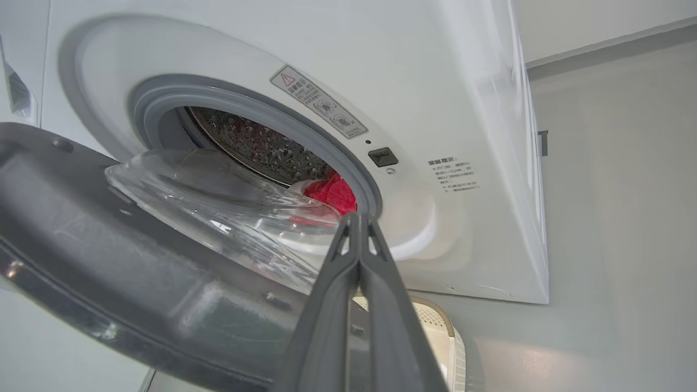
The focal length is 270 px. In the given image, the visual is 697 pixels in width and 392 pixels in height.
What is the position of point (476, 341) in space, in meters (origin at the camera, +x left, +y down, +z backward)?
(-0.240, 0.236, -0.497)

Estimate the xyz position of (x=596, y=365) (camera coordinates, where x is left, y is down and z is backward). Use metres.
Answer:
(-0.376, 0.228, -0.388)

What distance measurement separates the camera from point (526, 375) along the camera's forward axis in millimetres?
429

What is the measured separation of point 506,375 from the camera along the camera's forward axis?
1.458 feet

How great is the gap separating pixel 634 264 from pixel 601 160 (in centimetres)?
23.3

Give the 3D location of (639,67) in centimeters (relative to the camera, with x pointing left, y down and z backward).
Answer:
(-68.0, -34.3, -58.9)

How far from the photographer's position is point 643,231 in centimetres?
43.9

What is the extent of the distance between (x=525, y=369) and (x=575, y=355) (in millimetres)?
78

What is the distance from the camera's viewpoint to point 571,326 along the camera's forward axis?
0.430 meters

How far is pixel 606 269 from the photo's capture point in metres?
0.444

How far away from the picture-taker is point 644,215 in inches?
17.75

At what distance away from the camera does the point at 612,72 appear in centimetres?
62.2

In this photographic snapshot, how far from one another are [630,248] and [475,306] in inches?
10.83

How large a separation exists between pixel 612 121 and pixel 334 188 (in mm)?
638

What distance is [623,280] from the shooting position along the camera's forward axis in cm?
42.2

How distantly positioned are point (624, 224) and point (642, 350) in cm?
21.3

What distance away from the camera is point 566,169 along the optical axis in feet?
1.872

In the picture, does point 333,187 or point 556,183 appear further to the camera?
point 556,183

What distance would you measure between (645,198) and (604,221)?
0.078m
